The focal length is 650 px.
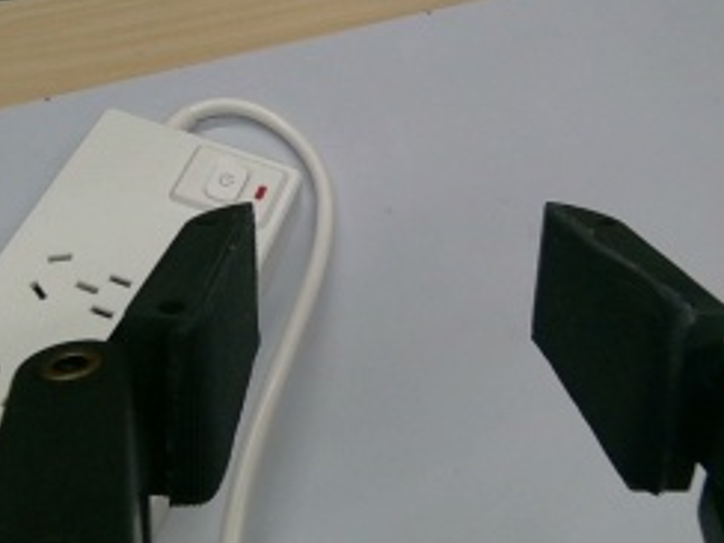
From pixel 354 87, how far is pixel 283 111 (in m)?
0.039

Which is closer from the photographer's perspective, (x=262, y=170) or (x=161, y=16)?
(x=262, y=170)

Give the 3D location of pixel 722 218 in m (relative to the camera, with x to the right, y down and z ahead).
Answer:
(0.167, -0.025, 0.298)

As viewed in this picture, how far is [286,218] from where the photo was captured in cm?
25.0

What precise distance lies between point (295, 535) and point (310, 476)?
19 millimetres

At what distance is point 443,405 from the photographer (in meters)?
0.240

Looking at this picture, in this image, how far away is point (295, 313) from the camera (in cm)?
22.8

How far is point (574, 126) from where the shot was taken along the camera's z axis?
317 mm

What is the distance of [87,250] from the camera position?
8.93 inches

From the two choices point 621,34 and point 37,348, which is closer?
point 37,348

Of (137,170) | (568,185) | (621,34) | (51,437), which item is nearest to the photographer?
(51,437)

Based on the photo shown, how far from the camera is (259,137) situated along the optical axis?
290 mm

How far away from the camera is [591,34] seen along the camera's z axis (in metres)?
0.353

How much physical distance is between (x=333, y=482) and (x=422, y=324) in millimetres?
69

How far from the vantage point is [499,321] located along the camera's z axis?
26.0 cm

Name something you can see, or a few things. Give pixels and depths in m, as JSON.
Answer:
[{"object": "square switch", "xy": [221, 173], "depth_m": 0.246}]

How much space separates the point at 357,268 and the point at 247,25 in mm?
177

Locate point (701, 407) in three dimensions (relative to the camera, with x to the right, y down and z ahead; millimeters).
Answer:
(42, 17, 80)
